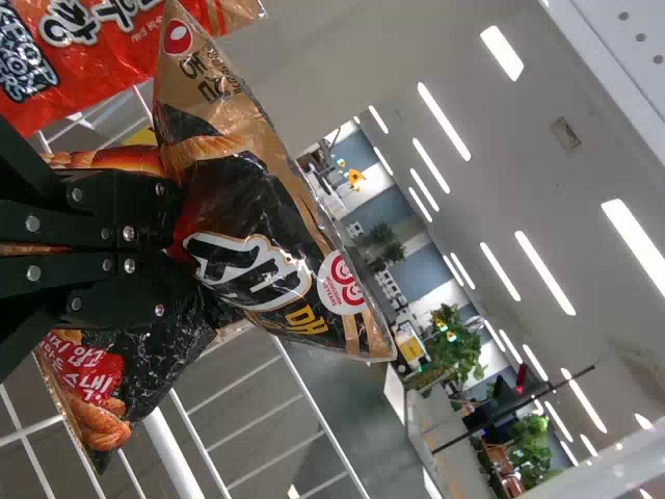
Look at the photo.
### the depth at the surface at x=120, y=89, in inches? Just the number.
10.6

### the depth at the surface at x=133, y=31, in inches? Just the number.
9.9

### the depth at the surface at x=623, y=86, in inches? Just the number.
9.2

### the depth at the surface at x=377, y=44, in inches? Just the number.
60.0

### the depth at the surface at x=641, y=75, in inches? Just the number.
9.1

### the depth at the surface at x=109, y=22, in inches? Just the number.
9.8

